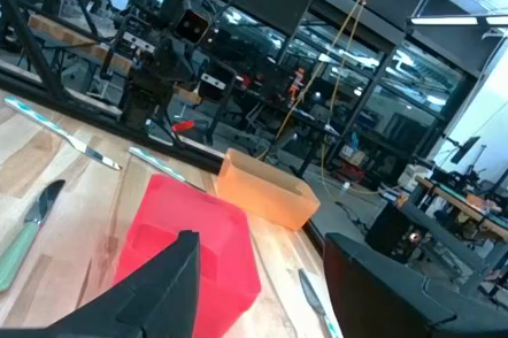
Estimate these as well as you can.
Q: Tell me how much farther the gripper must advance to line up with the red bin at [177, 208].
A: 336 millimeters
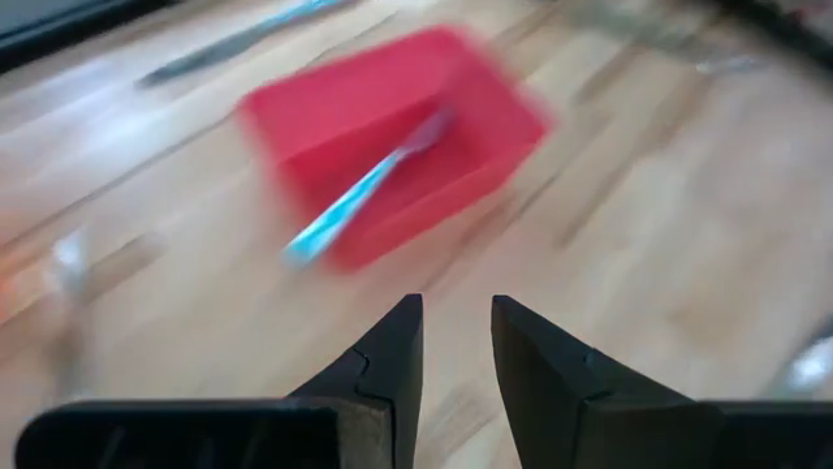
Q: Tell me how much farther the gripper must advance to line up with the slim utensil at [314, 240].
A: 101 millimeters
